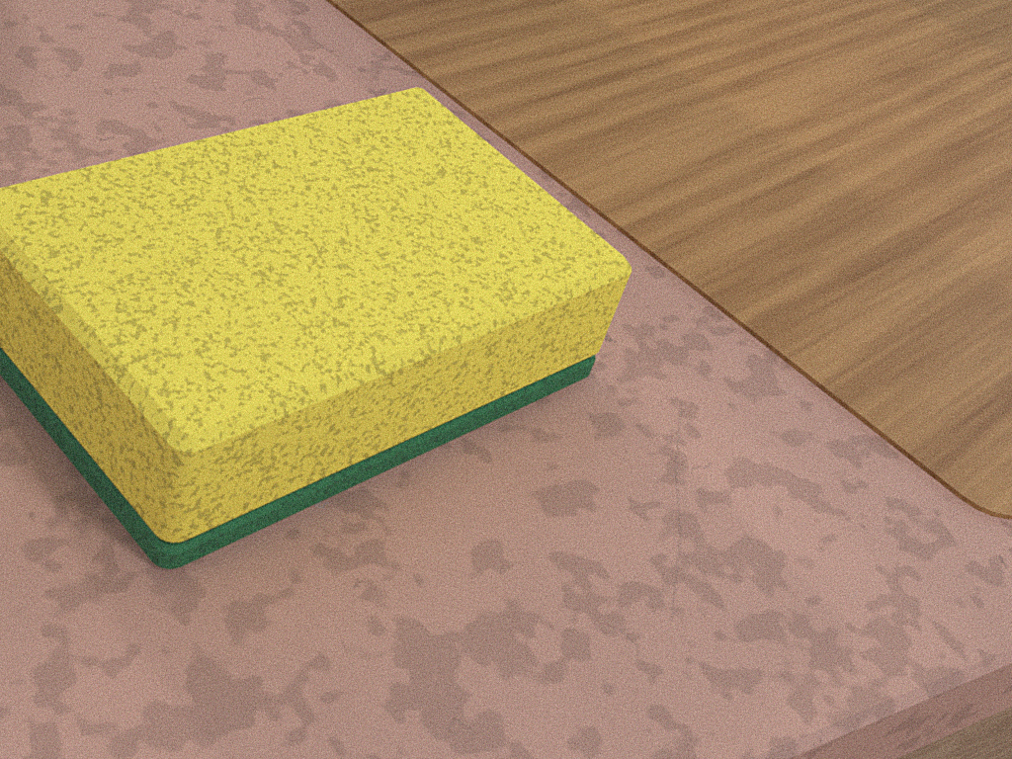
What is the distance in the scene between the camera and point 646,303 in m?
0.33

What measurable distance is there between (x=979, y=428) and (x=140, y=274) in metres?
0.19

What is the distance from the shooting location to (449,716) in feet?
0.74

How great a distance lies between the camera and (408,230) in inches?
10.56

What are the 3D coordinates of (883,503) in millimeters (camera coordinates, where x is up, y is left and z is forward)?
(-26, -80, 295)

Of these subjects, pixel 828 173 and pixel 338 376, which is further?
pixel 828 173

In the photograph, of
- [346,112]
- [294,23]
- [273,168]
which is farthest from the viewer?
[294,23]

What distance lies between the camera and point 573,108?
0.38 meters

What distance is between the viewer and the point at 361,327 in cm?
24.4

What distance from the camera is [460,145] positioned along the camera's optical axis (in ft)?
0.97

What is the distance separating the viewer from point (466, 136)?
298 millimetres

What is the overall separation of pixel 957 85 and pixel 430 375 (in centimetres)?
28.1

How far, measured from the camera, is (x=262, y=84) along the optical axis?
1.154 ft

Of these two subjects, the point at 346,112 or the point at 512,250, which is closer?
the point at 512,250

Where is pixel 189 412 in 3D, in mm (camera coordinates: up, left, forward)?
(-5, 50, 218)

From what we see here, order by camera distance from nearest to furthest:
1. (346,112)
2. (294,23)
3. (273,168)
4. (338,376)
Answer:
1. (338,376)
2. (273,168)
3. (346,112)
4. (294,23)

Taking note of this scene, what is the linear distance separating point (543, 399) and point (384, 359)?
5.9 cm

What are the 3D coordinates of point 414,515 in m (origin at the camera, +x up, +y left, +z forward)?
(-0.025, 0.017, 0.258)

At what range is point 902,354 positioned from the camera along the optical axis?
335 mm

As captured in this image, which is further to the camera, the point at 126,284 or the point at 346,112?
the point at 346,112

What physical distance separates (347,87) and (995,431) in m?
0.18

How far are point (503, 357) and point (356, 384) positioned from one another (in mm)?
40

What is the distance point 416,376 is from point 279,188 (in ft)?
0.16
